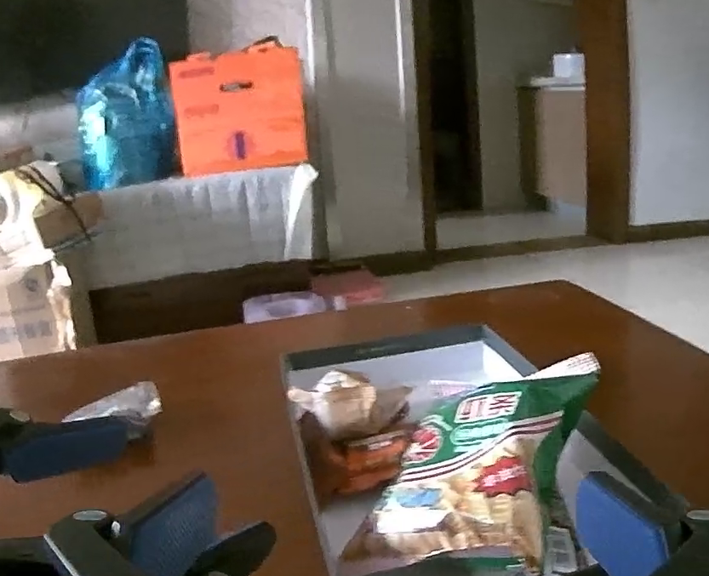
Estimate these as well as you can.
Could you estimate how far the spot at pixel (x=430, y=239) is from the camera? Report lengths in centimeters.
In camera coordinates, the spot at pixel (x=430, y=239) has a depth of 262.6 cm.
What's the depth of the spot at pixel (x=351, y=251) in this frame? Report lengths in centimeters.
In this image, the depth of the spot at pixel (x=351, y=251) is roughly 257.1 cm.
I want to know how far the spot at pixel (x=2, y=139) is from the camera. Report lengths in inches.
The spot at pixel (x=2, y=139) has a depth from the camera of 86.0 in.
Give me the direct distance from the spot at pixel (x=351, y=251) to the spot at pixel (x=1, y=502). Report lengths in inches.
The 3D distance between the spot at pixel (x=351, y=251) and the spot at pixel (x=1, y=502) comes to 87.8 in.
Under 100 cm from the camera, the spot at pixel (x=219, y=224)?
Nope.
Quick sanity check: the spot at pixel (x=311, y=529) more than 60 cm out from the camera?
Nope.
